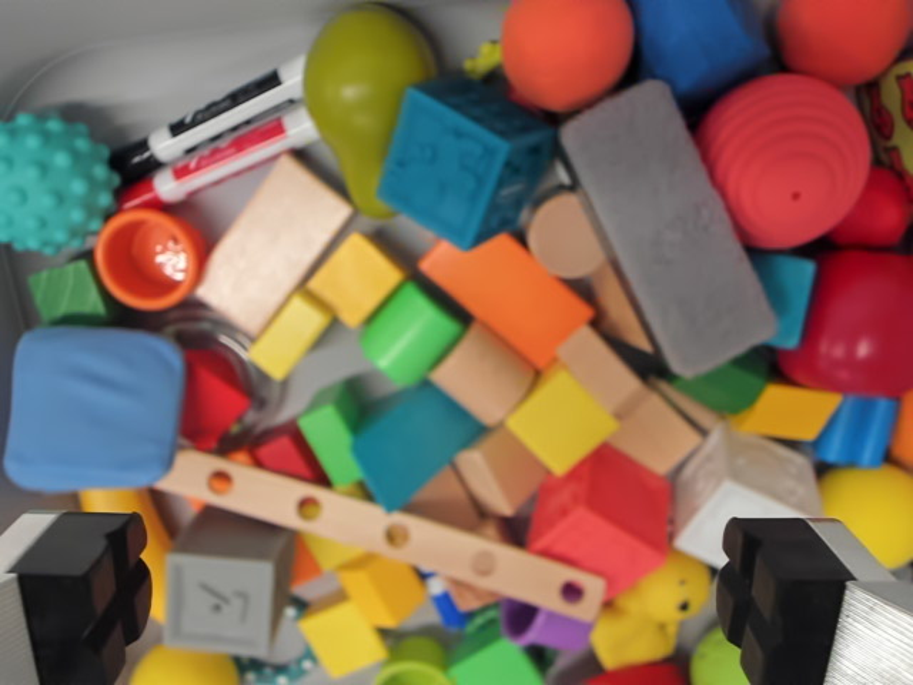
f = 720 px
<question>If the plain wooden block @ (293,214) slid steadily rightward across the picture while the orange block @ (495,278) stayed put, would their side-to-side gap shrink at first? Answer in JSON.</question>
<answer>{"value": "yes"}</answer>
<question>To avoid crossing, the arm entering from the image's right edge should take which object, the plain wooden block @ (293,214) or the orange block @ (495,278)? Answer in JSON.</question>
<answer>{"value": "the orange block"}</answer>
